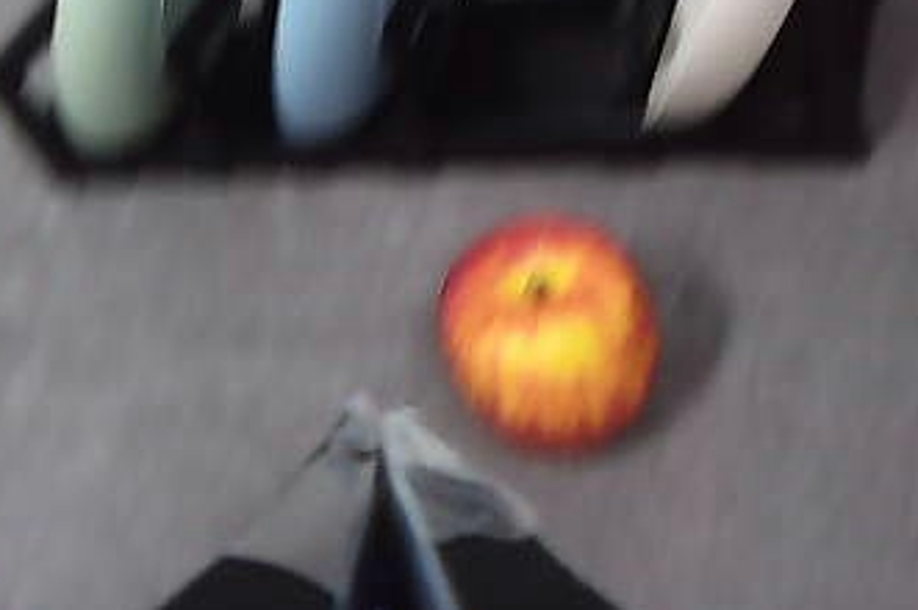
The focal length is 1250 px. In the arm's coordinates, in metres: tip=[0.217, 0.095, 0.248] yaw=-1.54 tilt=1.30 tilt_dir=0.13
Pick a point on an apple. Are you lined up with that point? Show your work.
Apple: pixel (547, 334)
Where the gripper would land, going straight down: below the picture
Offset right in the picture ≈ -0.003 m
Offset up in the picture ≈ 0.185 m
Picture right, in the arm's axes = (cos(yaw), sin(yaw)) = (cos(-1.54), sin(-1.54)) = (0.031, -1.000)
Picture up, in the arm's axes = (-sin(yaw), cos(yaw)) = (1.000, 0.031)
Move = offset right * picture right + offset up * picture up = -0.003 * (0.031, -1.000) + 0.185 * (1.000, 0.031) = (0.185, 0.009) m
Goal = tip + move = (0.217, 0.095) + (0.185, 0.009) = (0.402, 0.104) m
Length of the move = sqrt(0.185^2 + 0.009^2) = 0.185 m
Lined up (within 0.02 m)? 0.185 >= 0.02, so no
